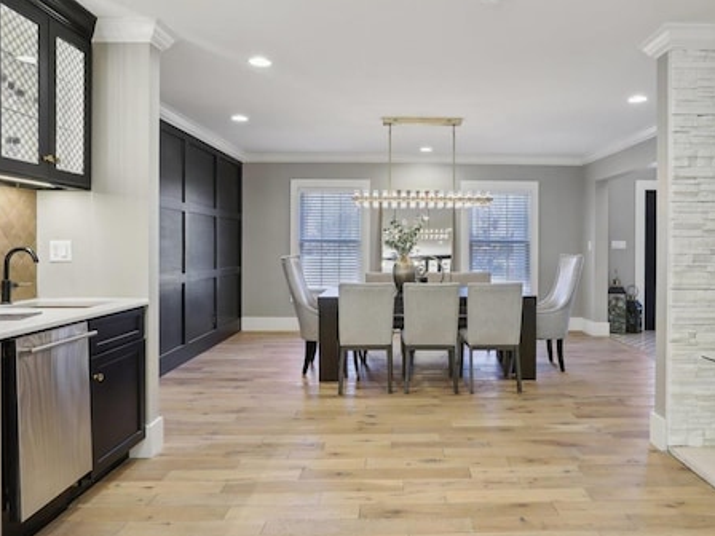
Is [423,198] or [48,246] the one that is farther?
[423,198]

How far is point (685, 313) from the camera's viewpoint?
288 centimetres

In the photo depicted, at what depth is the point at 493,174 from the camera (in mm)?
7209

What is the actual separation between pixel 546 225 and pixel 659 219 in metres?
4.25

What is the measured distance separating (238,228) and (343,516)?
215 inches

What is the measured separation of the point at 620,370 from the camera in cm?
494

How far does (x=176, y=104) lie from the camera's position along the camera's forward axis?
16.0ft

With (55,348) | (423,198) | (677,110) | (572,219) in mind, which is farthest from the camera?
(572,219)

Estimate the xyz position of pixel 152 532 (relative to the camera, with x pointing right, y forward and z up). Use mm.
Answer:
(-865, 2419, -1129)

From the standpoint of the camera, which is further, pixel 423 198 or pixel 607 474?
pixel 423 198

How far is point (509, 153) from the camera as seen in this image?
22.7 ft

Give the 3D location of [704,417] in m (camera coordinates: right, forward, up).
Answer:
(2.03, 2.91, -0.88)

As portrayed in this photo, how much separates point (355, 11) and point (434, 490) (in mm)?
2500

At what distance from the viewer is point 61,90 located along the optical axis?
9.42 feet

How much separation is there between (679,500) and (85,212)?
344 centimetres

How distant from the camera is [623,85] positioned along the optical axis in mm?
3779

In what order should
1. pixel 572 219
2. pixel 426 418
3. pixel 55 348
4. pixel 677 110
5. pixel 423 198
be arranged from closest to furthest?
pixel 55 348 < pixel 677 110 < pixel 426 418 < pixel 423 198 < pixel 572 219

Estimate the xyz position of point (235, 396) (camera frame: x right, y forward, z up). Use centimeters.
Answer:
(-97, 445, -103)

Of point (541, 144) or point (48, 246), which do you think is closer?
point (48, 246)

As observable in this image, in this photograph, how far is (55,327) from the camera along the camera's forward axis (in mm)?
2391

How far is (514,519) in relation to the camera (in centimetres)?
234

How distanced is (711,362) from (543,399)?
4.71 ft

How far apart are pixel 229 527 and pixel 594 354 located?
457 centimetres
